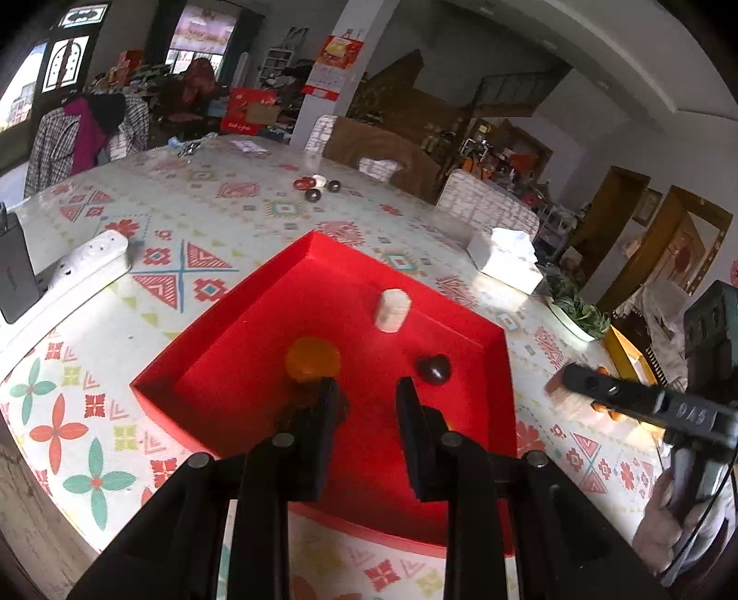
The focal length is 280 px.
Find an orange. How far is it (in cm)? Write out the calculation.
Location: (313, 359)
Edge pixels: (285, 363), (339, 353)
Apparent span = √((339 − 285)² + (363 − 353)²) = 55 px
Real span ≈ 3.5 cm
Depth = focal length × real span / apparent span = 280 × 3.5 / 55 = 17.8 cm
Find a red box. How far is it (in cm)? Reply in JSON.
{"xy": [234, 122], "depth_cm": 193.4}
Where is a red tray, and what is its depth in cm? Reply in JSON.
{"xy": [216, 390], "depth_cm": 15.3}
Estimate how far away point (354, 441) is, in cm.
16.5
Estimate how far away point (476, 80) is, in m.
3.12
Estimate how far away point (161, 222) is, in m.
0.25
